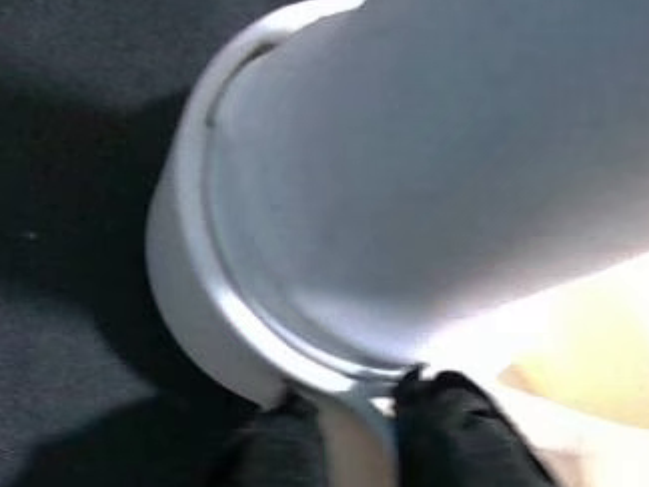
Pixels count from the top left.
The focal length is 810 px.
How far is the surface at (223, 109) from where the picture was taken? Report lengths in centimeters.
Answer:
Approximately 10.1 centimeters.
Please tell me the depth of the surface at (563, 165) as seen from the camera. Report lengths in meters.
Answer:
Approximately 0.067 meters.
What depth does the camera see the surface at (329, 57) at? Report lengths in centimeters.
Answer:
Approximately 8.4 centimeters.
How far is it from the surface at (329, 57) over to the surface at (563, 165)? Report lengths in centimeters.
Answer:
Approximately 2.8 centimeters.
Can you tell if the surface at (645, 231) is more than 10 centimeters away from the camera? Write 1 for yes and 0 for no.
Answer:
0
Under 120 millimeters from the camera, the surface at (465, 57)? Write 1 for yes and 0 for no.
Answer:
1
